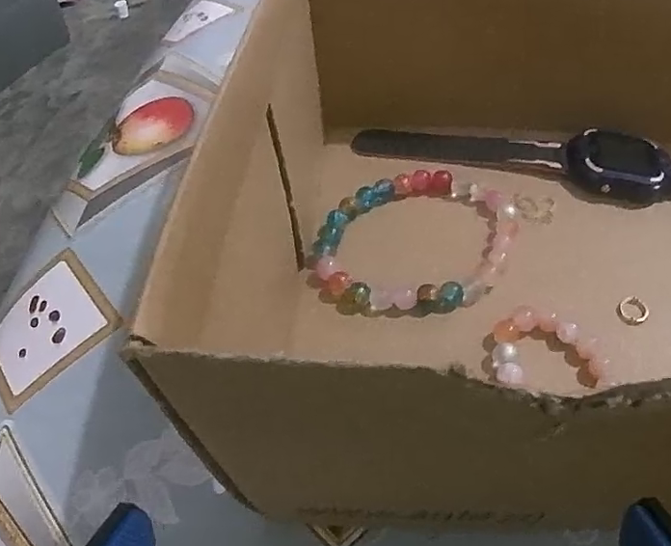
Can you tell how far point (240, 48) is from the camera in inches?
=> 6.5
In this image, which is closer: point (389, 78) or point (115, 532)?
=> point (115, 532)
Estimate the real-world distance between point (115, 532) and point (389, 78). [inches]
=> 10.1
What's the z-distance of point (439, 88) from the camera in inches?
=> 11.5
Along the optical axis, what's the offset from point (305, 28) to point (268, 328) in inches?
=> -2.2
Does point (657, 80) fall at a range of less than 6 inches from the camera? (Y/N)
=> N
